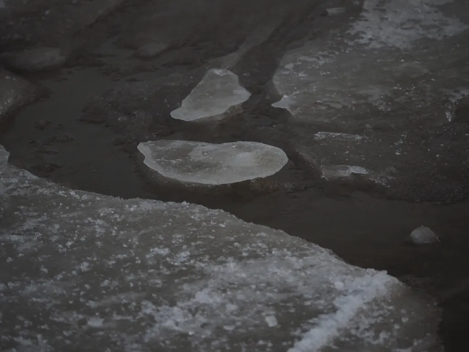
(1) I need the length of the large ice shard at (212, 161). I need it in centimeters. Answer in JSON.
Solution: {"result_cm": 46.0}
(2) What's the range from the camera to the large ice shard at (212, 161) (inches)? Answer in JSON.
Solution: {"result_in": 107.9}
